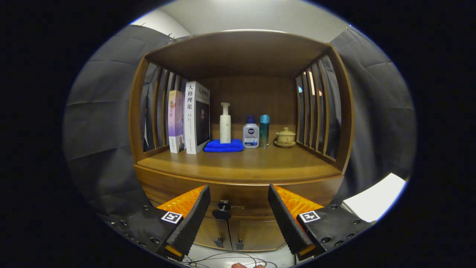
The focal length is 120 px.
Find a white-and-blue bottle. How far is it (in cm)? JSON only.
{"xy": [251, 136], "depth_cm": 44.8}
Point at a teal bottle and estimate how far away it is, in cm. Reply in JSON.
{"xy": [264, 130], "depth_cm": 46.0}
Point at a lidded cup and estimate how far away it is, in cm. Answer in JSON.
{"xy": [285, 137], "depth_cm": 45.2}
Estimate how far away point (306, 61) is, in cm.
29.6
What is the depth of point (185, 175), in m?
0.236
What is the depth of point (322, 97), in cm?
28.7
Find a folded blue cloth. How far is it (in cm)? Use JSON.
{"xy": [224, 146], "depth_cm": 41.3}
